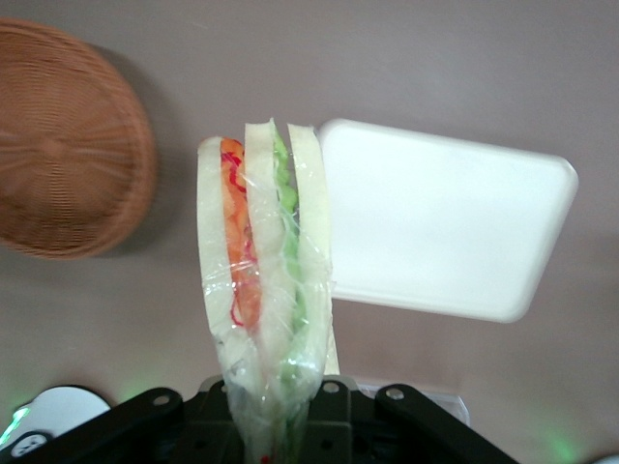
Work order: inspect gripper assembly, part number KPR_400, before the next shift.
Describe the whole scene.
A dark gripper is at the bottom of the view, with a wrapped item of pale, orange and green layers just above it. Behind it, a round brown woven object and a white rectangular object with rounded corners rest on a plain greyish surface.

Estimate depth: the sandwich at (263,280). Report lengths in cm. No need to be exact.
12

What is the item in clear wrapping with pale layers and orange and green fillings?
It is a wrapped sandwich, possibly a toy one.

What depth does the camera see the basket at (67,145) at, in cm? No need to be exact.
50

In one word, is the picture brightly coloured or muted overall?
Muted

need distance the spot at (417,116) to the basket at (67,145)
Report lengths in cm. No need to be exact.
48

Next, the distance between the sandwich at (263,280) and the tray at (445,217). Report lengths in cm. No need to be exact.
49

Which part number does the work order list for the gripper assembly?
Part number KPR_400

